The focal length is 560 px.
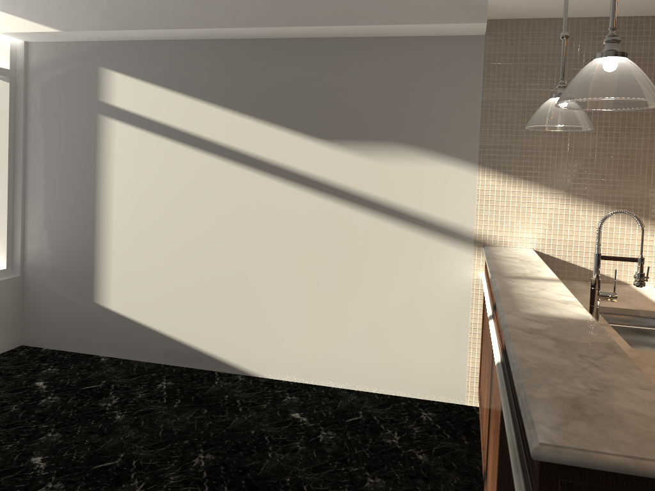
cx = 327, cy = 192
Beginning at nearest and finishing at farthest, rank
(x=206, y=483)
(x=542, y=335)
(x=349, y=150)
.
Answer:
1. (x=542, y=335)
2. (x=206, y=483)
3. (x=349, y=150)

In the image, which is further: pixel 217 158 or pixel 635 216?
pixel 217 158

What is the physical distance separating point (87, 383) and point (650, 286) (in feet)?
12.4

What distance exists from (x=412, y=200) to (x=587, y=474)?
2910 millimetres

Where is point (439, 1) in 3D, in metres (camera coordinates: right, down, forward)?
(0.69, -1.18, 3.49)

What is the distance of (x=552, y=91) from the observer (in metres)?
3.64

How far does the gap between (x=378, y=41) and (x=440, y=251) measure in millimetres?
1501

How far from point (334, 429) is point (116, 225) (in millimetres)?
2311

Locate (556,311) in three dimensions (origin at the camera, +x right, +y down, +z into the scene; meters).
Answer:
(0.81, 0.42, 2.01)

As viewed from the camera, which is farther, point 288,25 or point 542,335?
point 288,25

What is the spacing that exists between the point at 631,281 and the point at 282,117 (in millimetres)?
2552

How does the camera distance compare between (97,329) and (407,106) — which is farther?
(97,329)

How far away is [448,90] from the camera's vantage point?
149 inches

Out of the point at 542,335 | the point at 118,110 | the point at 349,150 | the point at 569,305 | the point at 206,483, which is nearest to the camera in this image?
the point at 542,335

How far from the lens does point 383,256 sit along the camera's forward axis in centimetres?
394

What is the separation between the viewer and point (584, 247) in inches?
143

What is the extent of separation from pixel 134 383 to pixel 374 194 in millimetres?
2147

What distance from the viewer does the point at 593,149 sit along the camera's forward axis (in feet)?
11.8

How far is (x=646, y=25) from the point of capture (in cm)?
350

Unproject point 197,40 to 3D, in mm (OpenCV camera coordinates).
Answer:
(-972, -1132, 4217)

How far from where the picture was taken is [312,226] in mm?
4050

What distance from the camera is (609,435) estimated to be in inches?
41.6

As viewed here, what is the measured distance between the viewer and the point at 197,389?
3.92m
